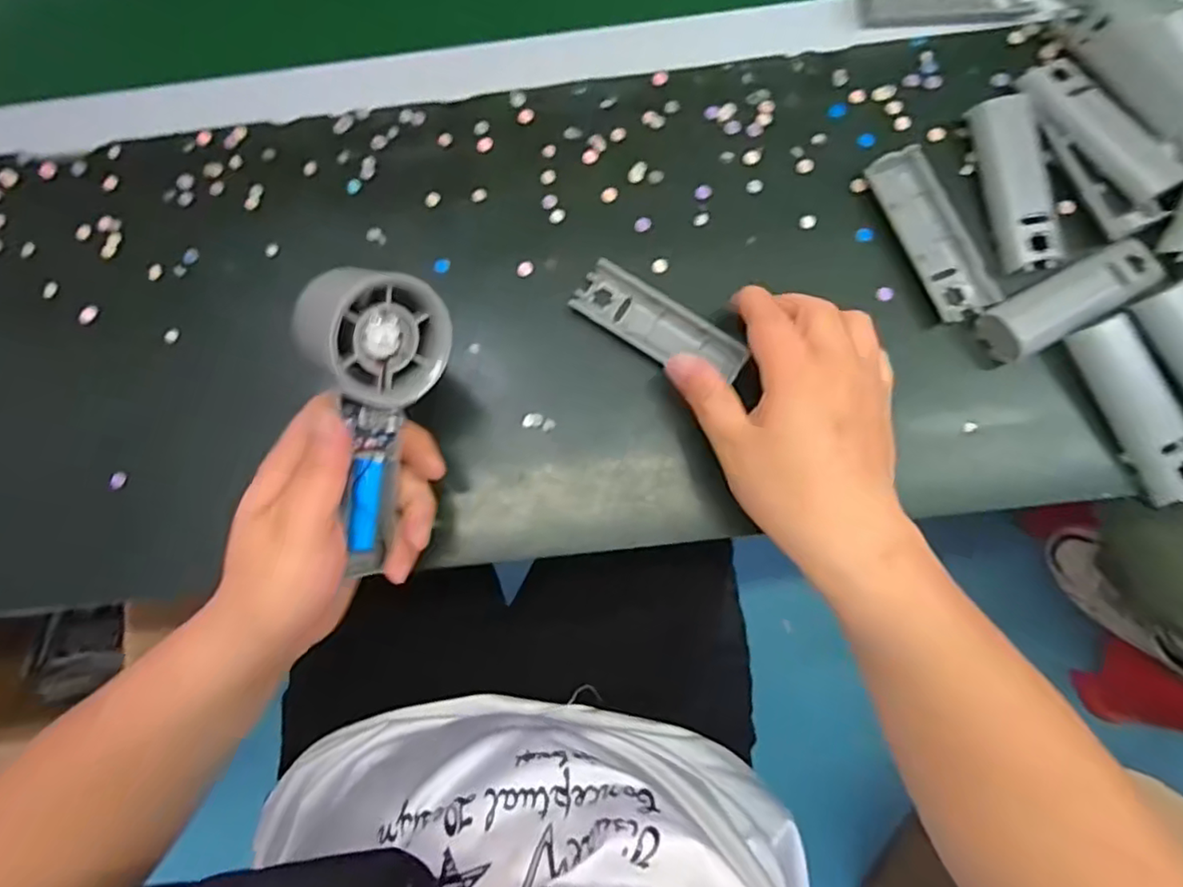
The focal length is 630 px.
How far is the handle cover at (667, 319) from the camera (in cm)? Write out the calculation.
Opposite edges: (584, 282), (738, 376)
Real size ≈ 10.6 cm
Size in the image = √((738 - 584)² + (376 - 282)²) = 180 px
Depth = focal length · real size / size in the image = 630 · 10.6 / 180 = 37.1 cm
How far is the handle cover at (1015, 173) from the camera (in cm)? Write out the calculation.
Opposite edges: (998, 97), (1035, 271)
Real size ≈ 10.4 cm
Size in the image = √((1035 - 998)² + (271 - 97)²) = 178 px
Depth = focal length · real size / size in the image = 630 · 10.4 / 178 = 36.8 cm
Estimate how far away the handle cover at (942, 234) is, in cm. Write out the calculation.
Opposite edges: (886, 154), (976, 317)
Real size ≈ 10.9 cm
Size in the image = √((976 - 886)² + (317 - 154)²) = 186 px
Depth = focal length · real size / size in the image = 630 · 10.9 / 186 = 36.9 cm
